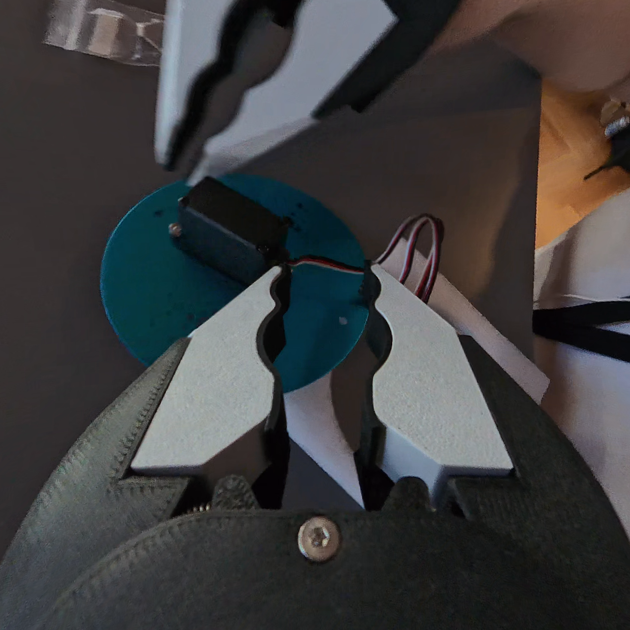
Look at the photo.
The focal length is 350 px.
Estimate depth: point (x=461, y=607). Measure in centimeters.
4.5 cm
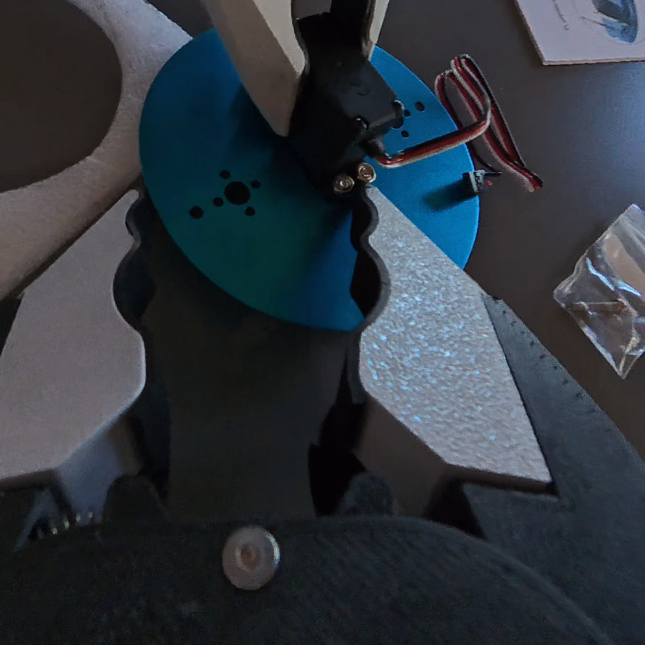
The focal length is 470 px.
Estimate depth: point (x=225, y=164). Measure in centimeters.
13.7 cm
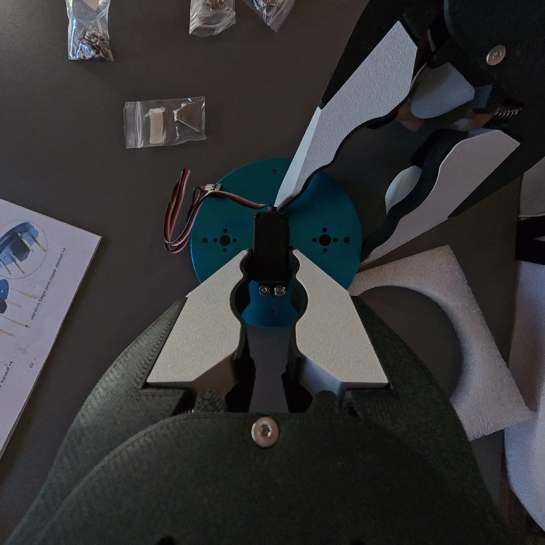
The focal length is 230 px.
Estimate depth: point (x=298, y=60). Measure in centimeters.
19.0 cm
